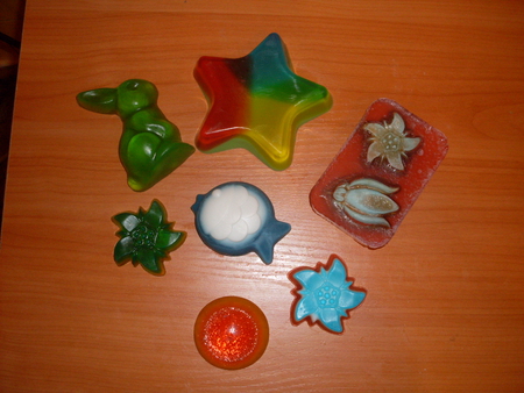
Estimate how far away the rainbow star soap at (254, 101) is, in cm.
40.6
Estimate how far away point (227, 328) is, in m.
0.374
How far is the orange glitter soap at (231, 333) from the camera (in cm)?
38.5
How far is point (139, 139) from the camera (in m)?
0.396
